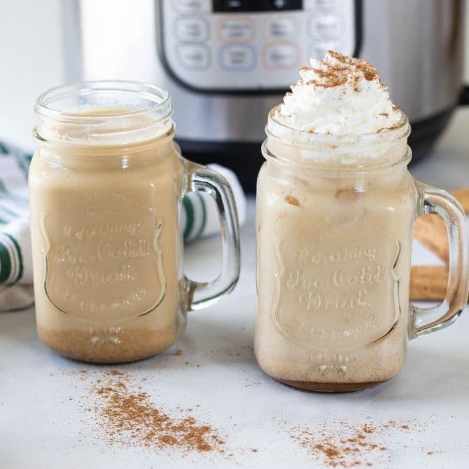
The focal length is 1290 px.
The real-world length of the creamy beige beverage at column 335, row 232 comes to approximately 154 mm.
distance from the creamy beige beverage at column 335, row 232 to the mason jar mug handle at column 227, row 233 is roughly 82 mm
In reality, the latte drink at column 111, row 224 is 98 mm wide.
